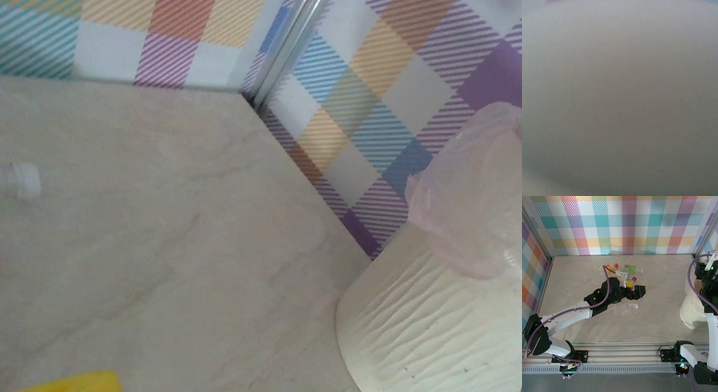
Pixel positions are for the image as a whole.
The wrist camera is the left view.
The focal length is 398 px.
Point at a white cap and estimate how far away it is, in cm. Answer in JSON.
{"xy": [21, 178], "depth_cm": 35.0}
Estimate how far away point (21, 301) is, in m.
0.327
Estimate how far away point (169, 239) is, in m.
0.448
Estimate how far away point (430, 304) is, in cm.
37.7
